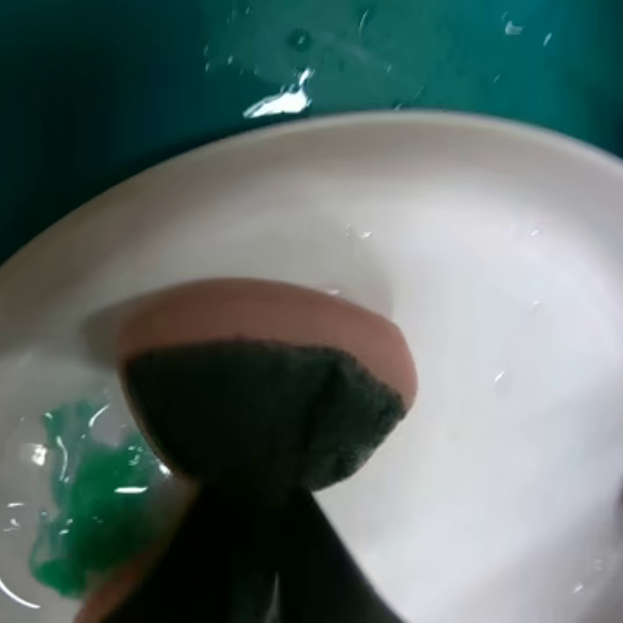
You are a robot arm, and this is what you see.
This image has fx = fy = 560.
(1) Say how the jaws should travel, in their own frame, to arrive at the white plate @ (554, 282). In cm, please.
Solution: The gripper should go 6.5 cm to the right, 2.6 cm up and 3.9 cm forward.
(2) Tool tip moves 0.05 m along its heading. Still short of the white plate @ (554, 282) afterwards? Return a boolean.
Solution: false
